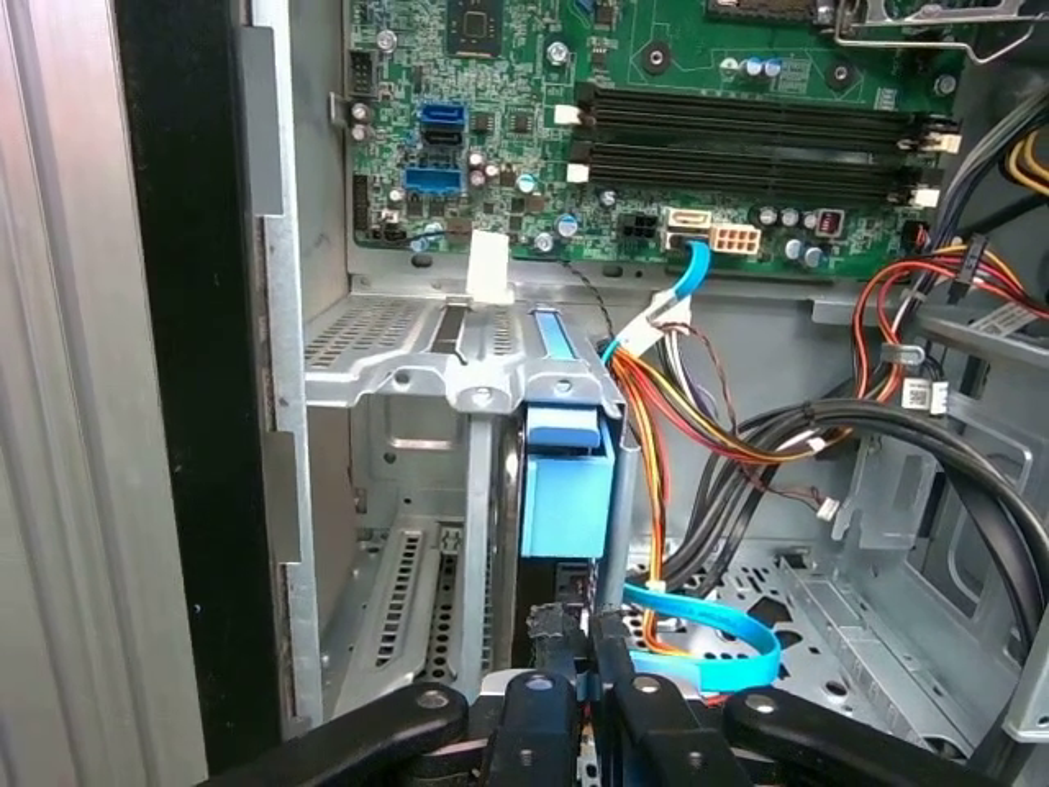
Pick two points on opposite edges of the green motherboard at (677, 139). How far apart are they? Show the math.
True size ≈ 22.7 cm
Edges: (348, 139), (917, 139)
Size in the image = 917 − 348 = 569 px
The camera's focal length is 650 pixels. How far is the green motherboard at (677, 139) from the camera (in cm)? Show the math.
Depth = focal length × true size / size in the image = 650 × 22.7 / 569 = 25.9 cm
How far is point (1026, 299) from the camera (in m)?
0.246
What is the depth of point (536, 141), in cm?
26.2
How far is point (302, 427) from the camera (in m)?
0.139
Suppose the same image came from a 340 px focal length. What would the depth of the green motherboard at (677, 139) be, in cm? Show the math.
Depth = focal length × true size / size in the image = 340 × 22.7 / 569 = 13.6 cm
